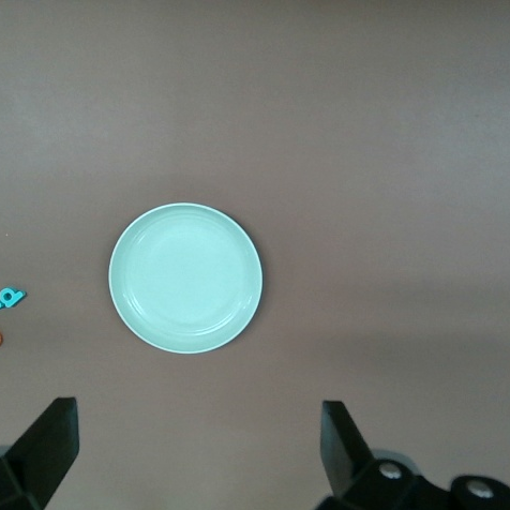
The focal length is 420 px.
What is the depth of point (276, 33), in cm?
50.2
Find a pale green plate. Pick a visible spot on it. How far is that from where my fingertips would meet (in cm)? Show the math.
Where the fingertips would meet: pixel (203, 409), depth ≈ 16.4 cm
Pale green plate: pixel (185, 278), depth ≈ 55.2 cm
Forward = object depth - fingertip depth = 55.2 - 16.4 = 38.8 cm
Right of the fingertips ≈ -4.9 cm
Down from the fingertips ≈ -3.4 cm
Distance = sqrt(forward^2 + right^2 + down^2) = sqrt(38.8^2 + (-4.9)^2 + (-3.4)^2) = 39.3 cm
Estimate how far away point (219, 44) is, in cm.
50.7
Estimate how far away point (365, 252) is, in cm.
54.0
